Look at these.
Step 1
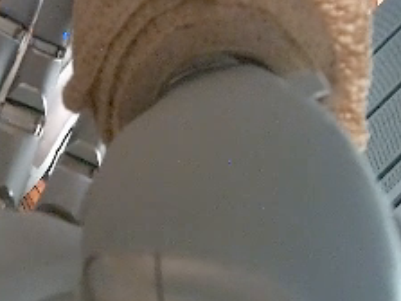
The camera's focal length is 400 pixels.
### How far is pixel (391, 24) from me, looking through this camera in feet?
6.6 ft

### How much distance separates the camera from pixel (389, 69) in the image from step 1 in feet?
6.2 ft

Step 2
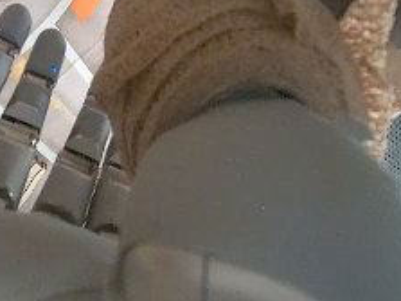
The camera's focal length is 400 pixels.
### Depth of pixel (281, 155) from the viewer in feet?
0.2 ft

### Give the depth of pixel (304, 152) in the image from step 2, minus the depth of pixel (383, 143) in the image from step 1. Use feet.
-5.4 ft

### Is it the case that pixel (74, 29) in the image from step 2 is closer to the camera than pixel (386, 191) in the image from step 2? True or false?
false

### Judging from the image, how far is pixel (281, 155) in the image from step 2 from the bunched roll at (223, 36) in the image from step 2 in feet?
0.1 ft

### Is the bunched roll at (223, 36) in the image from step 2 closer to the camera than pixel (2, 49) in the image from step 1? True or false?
true

